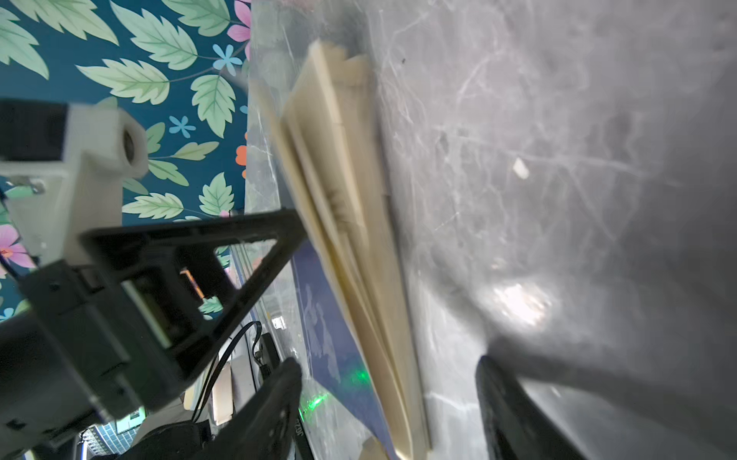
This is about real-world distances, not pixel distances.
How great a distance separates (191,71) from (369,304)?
0.38 m

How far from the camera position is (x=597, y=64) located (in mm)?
63

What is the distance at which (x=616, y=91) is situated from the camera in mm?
61

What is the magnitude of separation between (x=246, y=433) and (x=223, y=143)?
42.7 cm

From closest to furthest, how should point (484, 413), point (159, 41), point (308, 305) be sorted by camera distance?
point (484, 413)
point (308, 305)
point (159, 41)

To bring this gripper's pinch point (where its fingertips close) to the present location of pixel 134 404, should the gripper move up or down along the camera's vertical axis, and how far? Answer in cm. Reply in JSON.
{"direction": "down", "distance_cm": 2.0}

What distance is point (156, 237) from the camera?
0.355ft

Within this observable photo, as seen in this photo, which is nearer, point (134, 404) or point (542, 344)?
point (542, 344)

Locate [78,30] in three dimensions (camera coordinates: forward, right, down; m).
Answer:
(0.259, -0.307, -0.178)

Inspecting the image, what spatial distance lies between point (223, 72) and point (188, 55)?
1.47 inches

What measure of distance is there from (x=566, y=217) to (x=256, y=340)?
1.232ft

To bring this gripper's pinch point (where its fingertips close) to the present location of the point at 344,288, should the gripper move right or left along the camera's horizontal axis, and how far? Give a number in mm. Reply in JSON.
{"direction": "left", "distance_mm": 17}

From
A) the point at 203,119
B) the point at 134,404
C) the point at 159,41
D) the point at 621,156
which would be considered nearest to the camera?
the point at 621,156

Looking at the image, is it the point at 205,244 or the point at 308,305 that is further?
the point at 308,305

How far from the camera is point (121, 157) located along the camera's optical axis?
0.454ft

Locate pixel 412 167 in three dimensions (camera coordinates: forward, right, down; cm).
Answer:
(11.2, 1.2, -2.2)

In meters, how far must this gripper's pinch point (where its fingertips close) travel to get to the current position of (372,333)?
0.02

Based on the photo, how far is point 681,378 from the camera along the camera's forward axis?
2.30 inches

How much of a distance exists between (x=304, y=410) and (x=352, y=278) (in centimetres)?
23.3

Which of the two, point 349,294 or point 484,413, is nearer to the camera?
point 484,413

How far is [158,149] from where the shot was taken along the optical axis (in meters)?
0.36

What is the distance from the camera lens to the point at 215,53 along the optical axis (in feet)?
1.06

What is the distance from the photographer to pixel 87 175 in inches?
5.08

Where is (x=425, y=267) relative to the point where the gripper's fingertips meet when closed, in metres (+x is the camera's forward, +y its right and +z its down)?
(0.019, 0.019, -0.032)

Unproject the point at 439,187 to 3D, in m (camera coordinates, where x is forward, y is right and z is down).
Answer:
(0.103, 0.022, -0.013)

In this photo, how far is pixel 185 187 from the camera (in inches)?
15.94

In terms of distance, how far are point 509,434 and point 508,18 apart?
0.11 m
